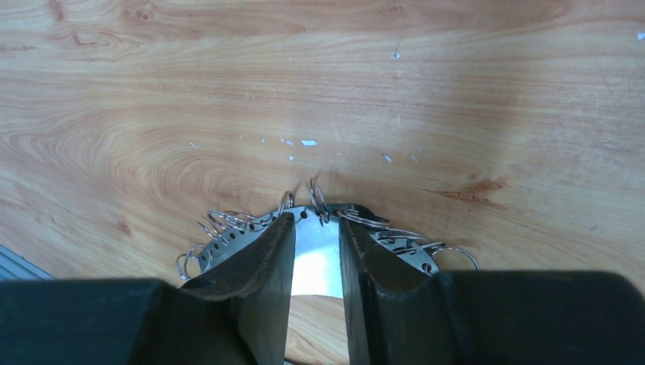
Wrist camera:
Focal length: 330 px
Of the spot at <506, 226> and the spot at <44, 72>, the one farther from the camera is the spot at <44, 72>.
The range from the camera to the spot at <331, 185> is 15.4 cm.
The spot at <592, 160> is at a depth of 10.3 cm.
